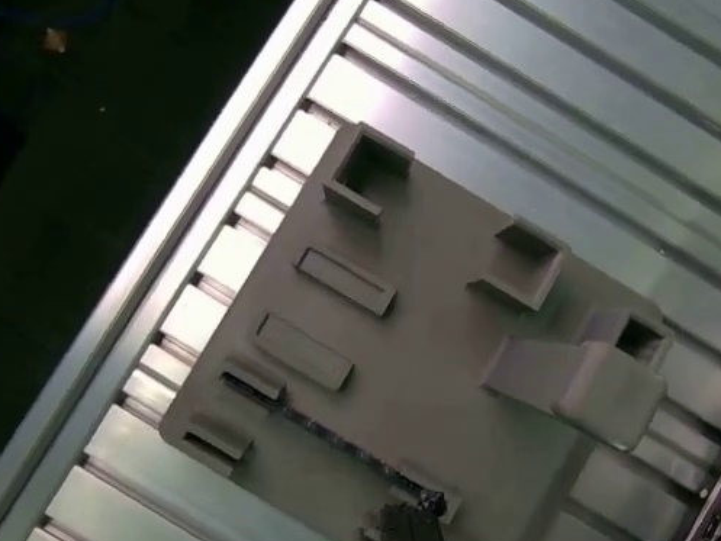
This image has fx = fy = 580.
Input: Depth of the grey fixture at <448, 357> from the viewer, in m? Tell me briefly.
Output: Maybe 0.320 m.
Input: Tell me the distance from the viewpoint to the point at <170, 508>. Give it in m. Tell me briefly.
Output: The depth is 0.317 m.
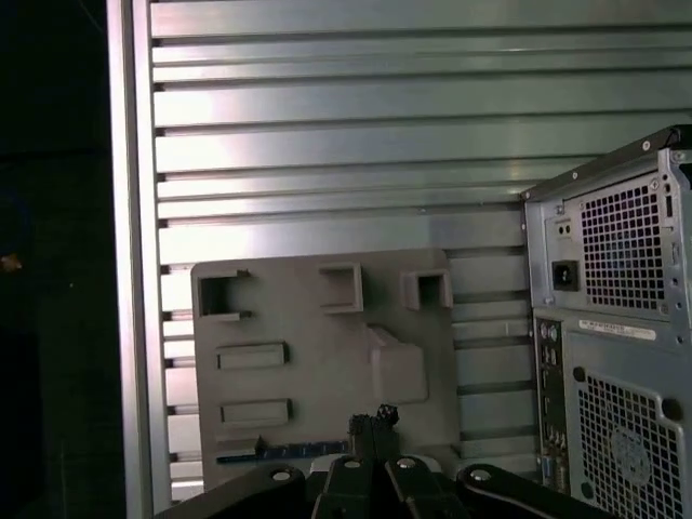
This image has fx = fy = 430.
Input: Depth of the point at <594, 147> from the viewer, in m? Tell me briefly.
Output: Maybe 0.384 m.
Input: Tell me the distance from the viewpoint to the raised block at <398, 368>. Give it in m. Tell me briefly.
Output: The depth is 0.225 m.
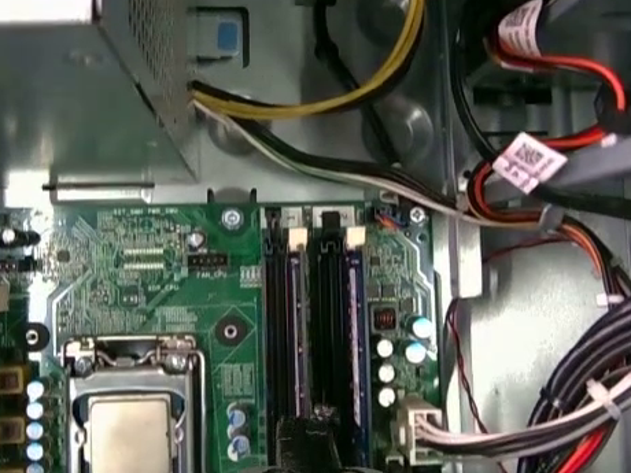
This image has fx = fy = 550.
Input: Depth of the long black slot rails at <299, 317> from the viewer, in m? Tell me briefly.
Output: Maybe 0.205 m.
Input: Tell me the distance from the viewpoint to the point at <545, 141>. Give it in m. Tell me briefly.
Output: The depth is 0.173 m.
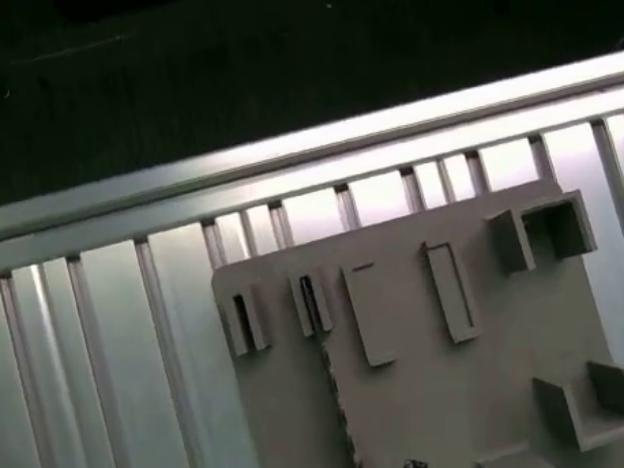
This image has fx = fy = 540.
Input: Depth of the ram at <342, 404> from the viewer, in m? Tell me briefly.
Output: Maybe 0.288 m.
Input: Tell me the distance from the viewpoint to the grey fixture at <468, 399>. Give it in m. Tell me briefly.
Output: The depth is 0.291 m.
